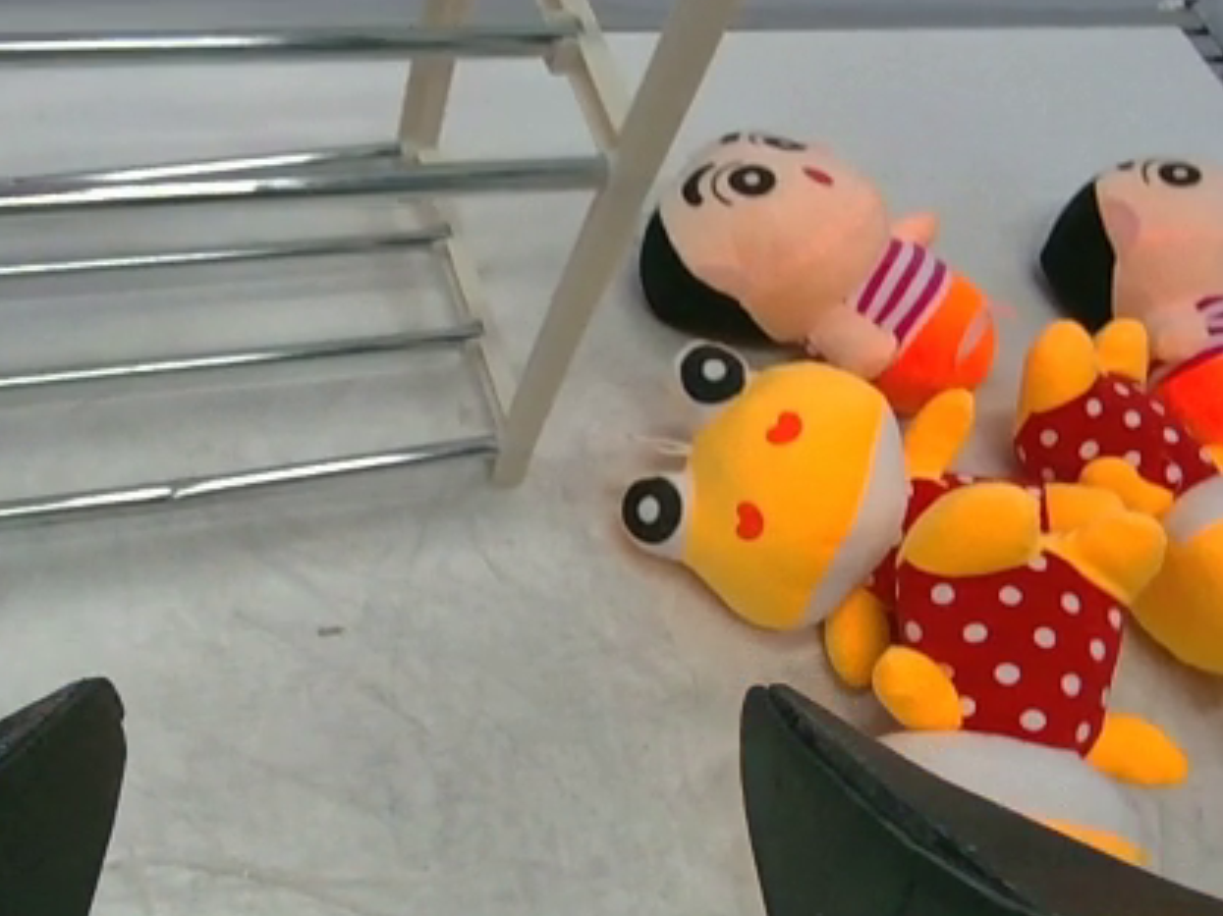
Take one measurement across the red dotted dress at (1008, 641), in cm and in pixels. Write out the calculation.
Real size ≈ 8.0 cm
Opposite edges: (898, 619), (1115, 663)
Size in the image = √((1115 - 898)² + (663 - 619)²) = 221 px
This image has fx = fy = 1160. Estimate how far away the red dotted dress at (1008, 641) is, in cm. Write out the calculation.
Depth = focal length · real size / size in the image = 1160 · 8.0 / 221 = 42.0 cm
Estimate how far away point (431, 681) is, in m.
0.477
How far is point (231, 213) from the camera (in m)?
0.561
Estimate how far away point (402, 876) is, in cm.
43.8
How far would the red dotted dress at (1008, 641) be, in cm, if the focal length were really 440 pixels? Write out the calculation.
Depth = focal length · real size / size in the image = 440 · 8.0 / 221 = 15.9 cm
